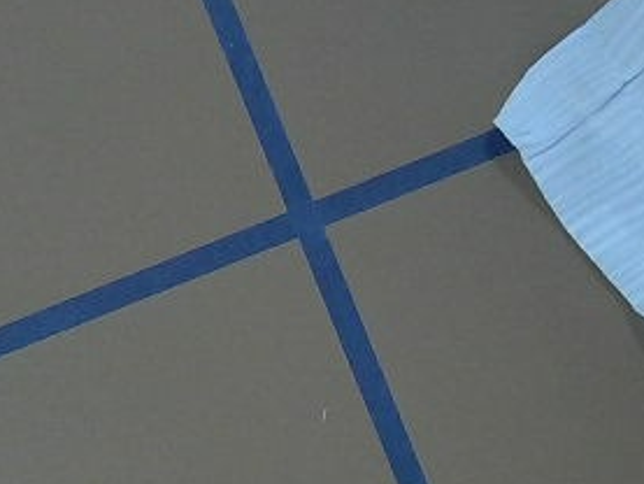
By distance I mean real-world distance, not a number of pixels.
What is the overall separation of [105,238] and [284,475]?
10.6cm

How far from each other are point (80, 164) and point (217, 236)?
0.055 meters

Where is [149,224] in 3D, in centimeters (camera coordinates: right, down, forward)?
(-6.1, -0.6, 39.1)

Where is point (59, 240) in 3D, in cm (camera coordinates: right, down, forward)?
(-9.3, 0.0, 39.0)

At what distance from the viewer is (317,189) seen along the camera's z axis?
1.287 ft

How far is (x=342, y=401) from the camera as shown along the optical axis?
38.3cm

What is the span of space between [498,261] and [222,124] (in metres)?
0.111

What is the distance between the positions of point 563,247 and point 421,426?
83 mm

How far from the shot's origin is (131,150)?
394 mm

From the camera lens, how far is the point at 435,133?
394 millimetres

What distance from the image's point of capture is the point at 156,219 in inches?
15.40

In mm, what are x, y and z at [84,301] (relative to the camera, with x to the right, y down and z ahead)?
(-84, 21, 388)

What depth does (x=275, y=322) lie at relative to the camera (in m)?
0.387

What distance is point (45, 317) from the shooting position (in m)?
0.387

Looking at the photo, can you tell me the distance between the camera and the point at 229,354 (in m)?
0.385

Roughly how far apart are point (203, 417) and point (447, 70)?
0.501ft

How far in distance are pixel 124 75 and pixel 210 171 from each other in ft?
0.151

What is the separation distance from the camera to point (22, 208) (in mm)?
392
